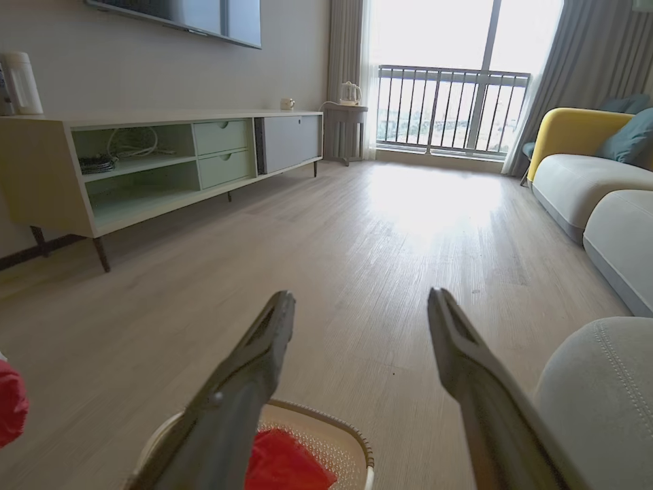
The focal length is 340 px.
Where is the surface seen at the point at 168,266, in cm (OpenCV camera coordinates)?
(-60.7, 8.3, 135.3)

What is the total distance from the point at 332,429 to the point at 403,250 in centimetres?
109.8

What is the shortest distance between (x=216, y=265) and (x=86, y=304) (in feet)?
1.399

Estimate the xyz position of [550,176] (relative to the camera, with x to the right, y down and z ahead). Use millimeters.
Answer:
(1469, -449, 2063)

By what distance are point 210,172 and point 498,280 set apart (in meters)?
1.394

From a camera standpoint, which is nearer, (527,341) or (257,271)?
(527,341)

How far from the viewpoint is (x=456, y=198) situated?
2.378 m

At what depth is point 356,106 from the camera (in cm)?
330.7

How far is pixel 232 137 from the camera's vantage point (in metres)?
1.797

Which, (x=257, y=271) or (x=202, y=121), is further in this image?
(x=202, y=121)

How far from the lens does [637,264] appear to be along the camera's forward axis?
98.3 centimetres

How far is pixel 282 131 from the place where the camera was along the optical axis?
2.199 meters

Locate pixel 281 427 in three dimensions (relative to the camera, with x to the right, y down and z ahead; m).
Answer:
(-0.069, 0.287, 0.533)

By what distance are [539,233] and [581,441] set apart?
1.655m

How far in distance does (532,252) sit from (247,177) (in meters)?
1.559

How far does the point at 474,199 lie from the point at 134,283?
2.162m

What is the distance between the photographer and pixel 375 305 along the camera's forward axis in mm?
1103

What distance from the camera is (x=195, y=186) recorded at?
5.401ft

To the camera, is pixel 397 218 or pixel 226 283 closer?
pixel 226 283

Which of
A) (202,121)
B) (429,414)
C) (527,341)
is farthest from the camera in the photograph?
(202,121)

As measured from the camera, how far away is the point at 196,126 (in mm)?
1549

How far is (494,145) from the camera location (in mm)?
3706

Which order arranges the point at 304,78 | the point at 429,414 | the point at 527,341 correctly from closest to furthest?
the point at 429,414 → the point at 527,341 → the point at 304,78
